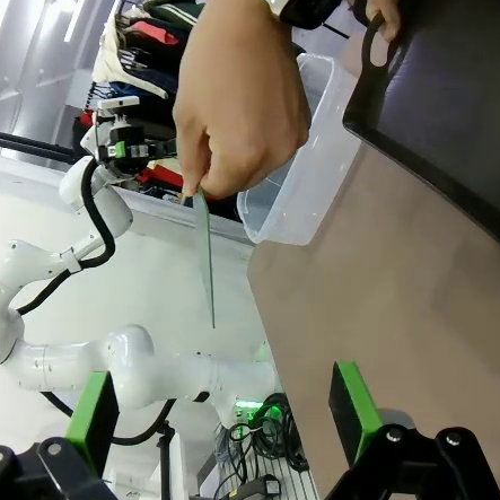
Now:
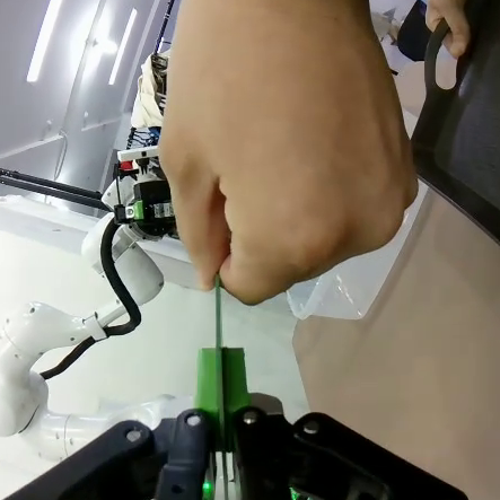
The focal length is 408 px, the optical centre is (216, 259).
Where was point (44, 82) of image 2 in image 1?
[2, 40]
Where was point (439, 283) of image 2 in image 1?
[369, 212]
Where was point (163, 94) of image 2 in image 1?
[125, 51]
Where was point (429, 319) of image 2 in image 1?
[361, 241]
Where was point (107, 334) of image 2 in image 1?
[82, 267]
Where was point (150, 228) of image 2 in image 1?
[126, 167]
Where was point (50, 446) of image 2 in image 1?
[30, 374]
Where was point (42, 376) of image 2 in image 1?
[18, 312]
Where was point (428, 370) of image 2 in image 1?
[360, 280]
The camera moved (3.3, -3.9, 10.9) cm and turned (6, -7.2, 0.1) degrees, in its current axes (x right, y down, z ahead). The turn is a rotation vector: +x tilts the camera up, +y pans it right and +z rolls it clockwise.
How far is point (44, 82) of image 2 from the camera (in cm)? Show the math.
Match in image 1: (2, 40)
Lens distortion: too large to triangulate
Estimated depth ≈ 300.9 cm
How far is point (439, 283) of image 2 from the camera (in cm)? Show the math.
Match in image 1: (369, 212)
Lens distortion: too large to triangulate
Estimated depth ≈ 41.4 cm
